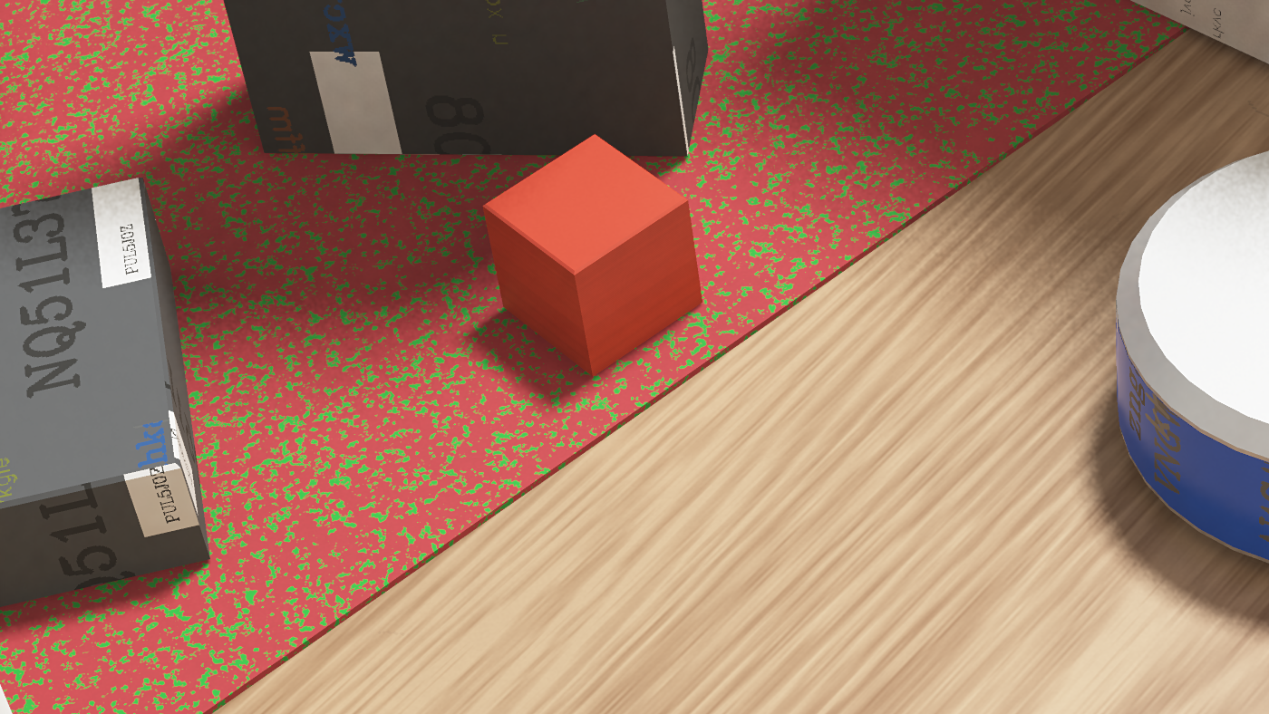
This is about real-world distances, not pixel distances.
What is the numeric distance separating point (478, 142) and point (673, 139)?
42 mm

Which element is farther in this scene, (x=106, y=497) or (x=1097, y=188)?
(x=1097, y=188)

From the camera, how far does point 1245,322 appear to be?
551 millimetres

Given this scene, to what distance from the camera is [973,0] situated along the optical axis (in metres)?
0.676

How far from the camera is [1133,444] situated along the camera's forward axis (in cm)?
56.9

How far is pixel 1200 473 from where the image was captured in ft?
1.798

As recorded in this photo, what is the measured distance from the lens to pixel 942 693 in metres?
0.545

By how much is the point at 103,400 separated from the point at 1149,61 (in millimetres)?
232

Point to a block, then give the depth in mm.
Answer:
(594, 254), 591 mm

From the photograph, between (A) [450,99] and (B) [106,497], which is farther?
(A) [450,99]

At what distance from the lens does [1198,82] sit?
65.1 cm

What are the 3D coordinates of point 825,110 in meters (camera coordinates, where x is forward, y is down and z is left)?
(0.656, -0.052, -0.040)

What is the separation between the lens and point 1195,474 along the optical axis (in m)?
0.550

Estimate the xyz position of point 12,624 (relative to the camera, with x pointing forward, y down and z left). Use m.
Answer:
(0.580, 0.050, 0.116)

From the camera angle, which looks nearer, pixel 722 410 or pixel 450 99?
pixel 722 410

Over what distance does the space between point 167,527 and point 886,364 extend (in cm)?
14.1

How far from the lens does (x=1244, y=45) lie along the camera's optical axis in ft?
2.136

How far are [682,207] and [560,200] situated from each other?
2.4 cm
